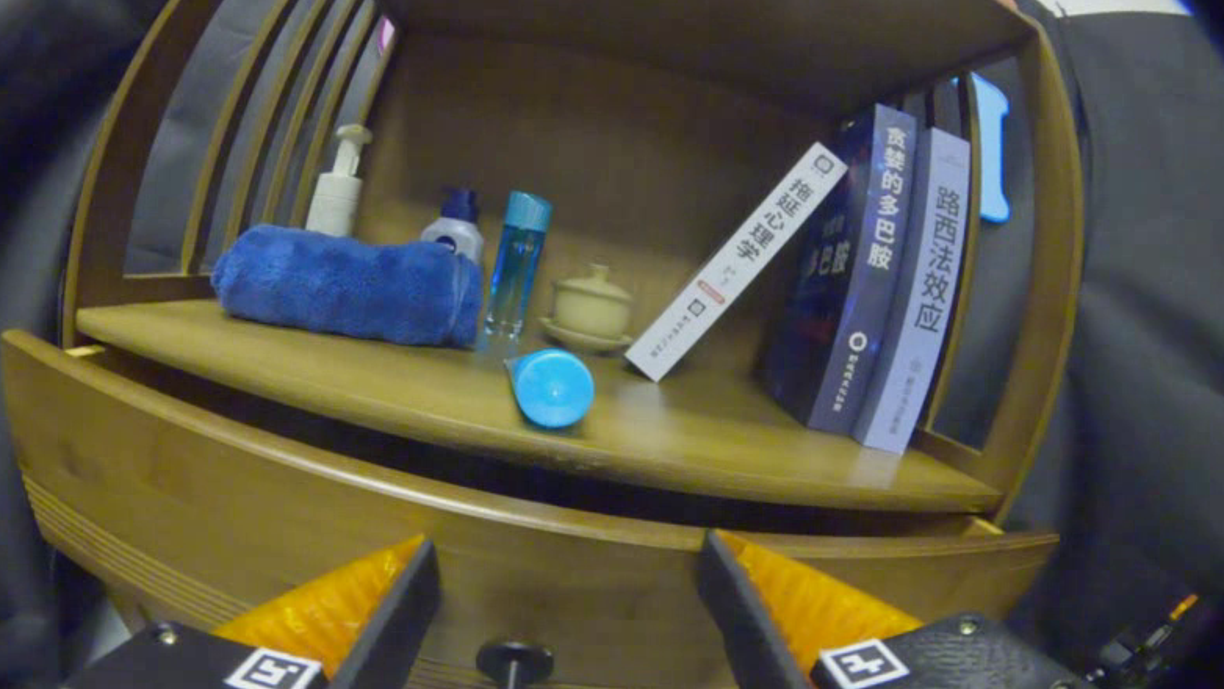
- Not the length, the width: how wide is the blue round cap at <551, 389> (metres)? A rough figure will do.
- 0.03 m
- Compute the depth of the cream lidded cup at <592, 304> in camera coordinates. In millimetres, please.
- 416 mm
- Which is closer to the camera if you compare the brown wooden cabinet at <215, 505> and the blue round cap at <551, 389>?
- The brown wooden cabinet
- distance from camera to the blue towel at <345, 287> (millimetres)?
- 271 mm
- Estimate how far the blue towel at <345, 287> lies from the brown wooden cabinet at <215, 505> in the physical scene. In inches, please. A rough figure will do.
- 7 in
